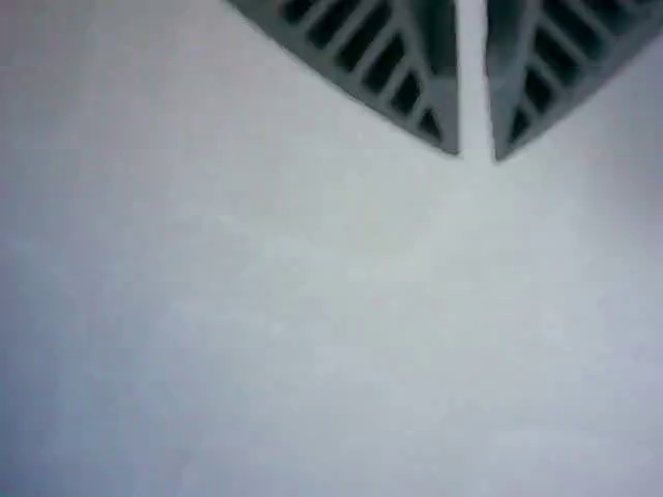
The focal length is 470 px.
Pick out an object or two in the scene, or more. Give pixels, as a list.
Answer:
- white sheet (312,331)

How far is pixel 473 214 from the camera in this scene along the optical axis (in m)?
0.202

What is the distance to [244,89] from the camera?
192 millimetres

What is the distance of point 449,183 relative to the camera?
0.666 ft
